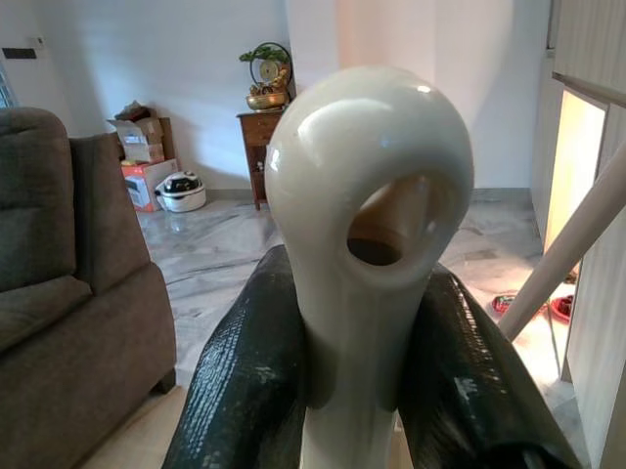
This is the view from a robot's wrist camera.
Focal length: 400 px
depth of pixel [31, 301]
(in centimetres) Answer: 84.1 cm
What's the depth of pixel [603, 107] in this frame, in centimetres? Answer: 91.0 cm
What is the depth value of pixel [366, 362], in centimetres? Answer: 6.9 cm
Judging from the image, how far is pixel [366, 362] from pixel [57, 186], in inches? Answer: 40.1 in
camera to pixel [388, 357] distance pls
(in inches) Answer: 2.8 in
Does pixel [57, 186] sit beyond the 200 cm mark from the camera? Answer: no
